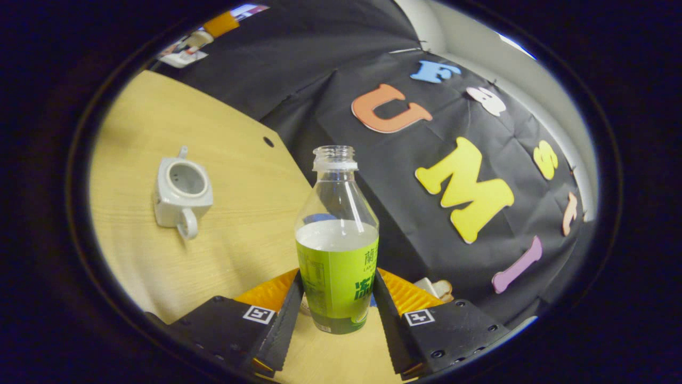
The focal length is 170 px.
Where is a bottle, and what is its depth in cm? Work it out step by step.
Location: (337, 223)
Endpoints: (295, 239), (378, 239)
Apparent size = 378 - 295 = 83 px
Actual size: about 5.4 cm
Distance from the camera = focal length * actual size / apparent size = 170 * 5.4 / 83 = 11.1 cm
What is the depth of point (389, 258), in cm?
53.7
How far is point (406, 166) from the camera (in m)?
0.597
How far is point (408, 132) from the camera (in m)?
0.632
